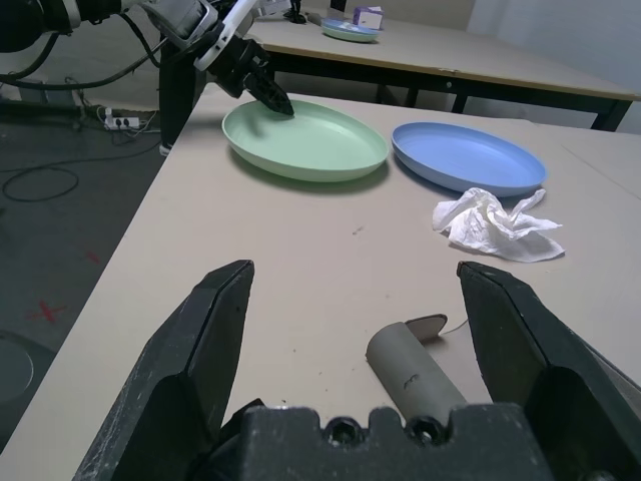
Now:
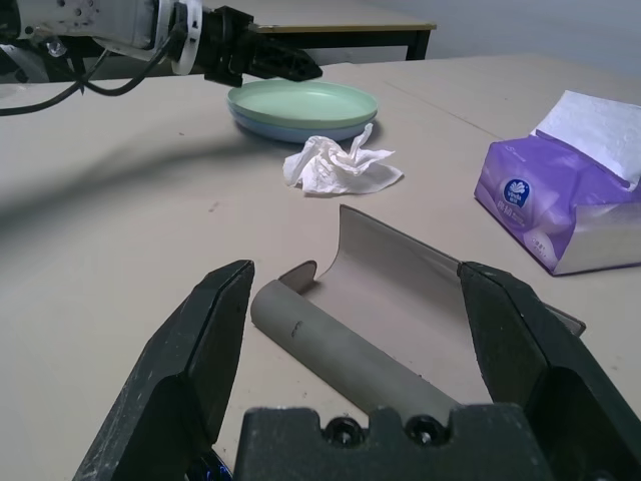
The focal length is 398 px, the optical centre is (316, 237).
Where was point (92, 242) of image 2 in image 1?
[244, 233]
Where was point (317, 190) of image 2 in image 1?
[464, 243]
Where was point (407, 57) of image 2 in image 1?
[593, 126]
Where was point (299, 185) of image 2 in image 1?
[446, 233]
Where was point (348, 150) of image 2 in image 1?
[508, 211]
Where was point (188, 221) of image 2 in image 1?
[330, 239]
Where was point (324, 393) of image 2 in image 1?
hidden
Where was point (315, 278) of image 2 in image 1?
[441, 333]
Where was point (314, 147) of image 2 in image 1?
[473, 199]
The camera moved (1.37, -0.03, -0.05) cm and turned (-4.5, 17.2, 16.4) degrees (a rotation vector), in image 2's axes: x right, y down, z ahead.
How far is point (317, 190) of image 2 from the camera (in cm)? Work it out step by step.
In image 1: (464, 243)
Lens distortion: small
With the camera's turn undone = (464, 243) rotated by (4.5, -17.2, -16.4) degrees = (332, 189)
Parallax in x = 332 − 317 = 15 px
Pixels from centre = 332 − 316 = 16 px
Depth = (focal length × move right − pixels from centre × move ahead) / parallax = (398 × 1.37 − 16 × (-0.05)) / 15 = (545.26 − (-0.8)) / 15 = 546.06 / 15 = 36.4 cm
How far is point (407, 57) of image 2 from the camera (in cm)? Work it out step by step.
In image 1: (593, 126)
Lens distortion: small
With the camera's turn undone = (593, 126) rotated by (4.5, -17.2, -16.4) degrees = (409, 58)
Parallax in x = 409 − 407 = 2 px, too small to triangulate
Depth by eye ≈ 149.9 cm
